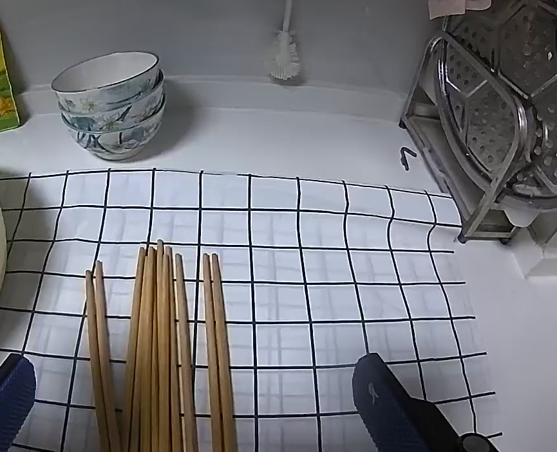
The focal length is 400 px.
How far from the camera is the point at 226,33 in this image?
441 millimetres

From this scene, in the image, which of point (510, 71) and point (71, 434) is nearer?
point (71, 434)

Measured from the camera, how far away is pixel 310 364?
11.69 inches

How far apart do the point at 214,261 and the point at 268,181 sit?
0.094m

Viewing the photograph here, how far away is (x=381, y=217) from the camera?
38.1 centimetres

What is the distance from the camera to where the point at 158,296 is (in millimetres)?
307

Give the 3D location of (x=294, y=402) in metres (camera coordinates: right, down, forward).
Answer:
(0.016, 0.130, 0.274)

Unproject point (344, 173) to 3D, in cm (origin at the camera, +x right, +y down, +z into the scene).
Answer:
(7.8, -6.1, 45.6)

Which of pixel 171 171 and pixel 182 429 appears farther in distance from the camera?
pixel 171 171

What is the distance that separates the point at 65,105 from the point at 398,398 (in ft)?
1.259

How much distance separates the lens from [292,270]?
1.157ft

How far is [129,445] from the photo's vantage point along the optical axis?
0.751 feet

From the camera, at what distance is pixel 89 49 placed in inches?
16.59

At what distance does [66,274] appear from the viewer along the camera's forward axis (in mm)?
309

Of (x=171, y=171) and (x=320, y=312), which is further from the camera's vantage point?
(x=171, y=171)

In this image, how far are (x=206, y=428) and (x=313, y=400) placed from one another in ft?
0.271

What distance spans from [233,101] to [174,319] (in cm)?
31.6
